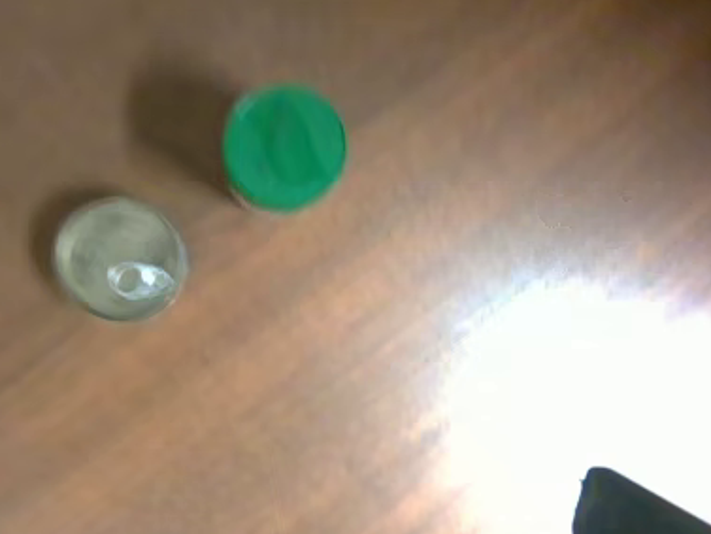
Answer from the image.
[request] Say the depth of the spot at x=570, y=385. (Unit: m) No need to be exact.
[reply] 0.46 meters
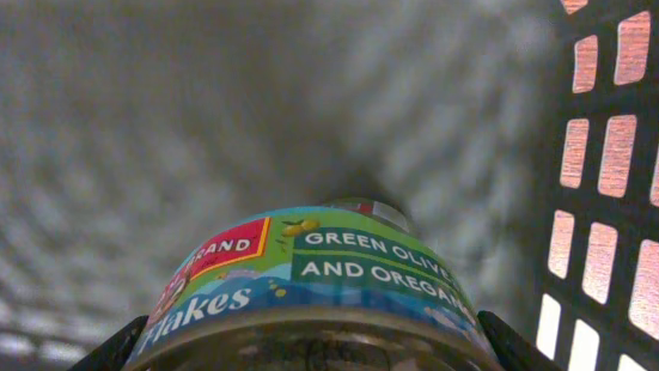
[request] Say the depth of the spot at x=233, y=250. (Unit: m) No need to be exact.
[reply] 0.07 meters
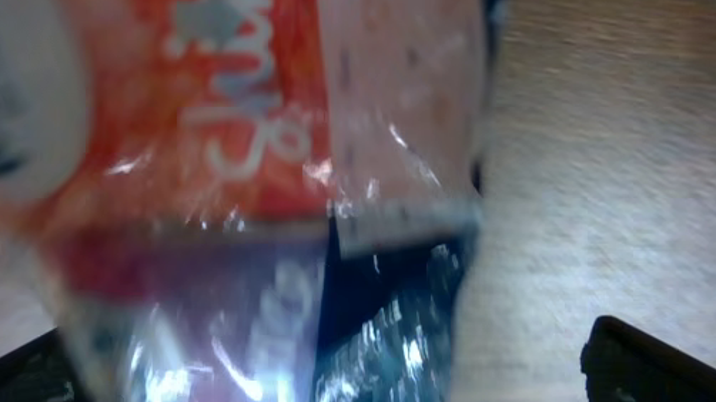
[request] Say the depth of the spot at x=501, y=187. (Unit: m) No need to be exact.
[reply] 0.12 meters
